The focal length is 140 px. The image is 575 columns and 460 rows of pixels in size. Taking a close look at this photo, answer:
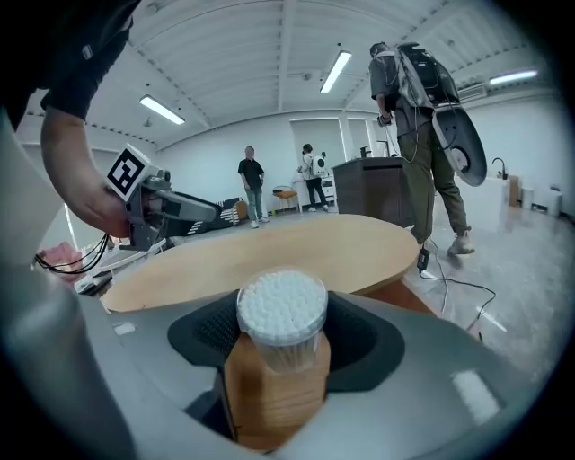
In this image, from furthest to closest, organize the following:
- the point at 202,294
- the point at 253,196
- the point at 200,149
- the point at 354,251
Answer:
the point at 200,149 → the point at 253,196 → the point at 354,251 → the point at 202,294

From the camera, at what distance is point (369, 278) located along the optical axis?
0.191 metres

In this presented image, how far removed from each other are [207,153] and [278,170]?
6.726 feet

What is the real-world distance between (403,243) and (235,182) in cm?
375.7

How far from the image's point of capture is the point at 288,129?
321.6cm

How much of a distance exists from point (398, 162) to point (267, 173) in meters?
3.078

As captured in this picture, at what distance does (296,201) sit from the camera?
11.668 feet

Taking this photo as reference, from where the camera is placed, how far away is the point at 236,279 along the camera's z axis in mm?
263

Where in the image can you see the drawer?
(269, 394)

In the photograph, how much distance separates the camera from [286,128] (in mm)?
3195

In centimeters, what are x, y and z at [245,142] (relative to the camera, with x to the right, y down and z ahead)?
(-105.6, -223.5, 318.4)

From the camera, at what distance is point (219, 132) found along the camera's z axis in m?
3.022

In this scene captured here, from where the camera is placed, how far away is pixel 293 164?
3.461 metres

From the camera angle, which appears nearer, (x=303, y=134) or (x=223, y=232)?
(x=223, y=232)

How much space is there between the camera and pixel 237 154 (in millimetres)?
3245

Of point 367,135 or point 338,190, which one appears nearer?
point 338,190

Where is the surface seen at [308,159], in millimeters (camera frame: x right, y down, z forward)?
(531, -1544, 2907)

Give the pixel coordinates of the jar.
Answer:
[280,310]

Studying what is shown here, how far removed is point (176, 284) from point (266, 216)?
290.0cm
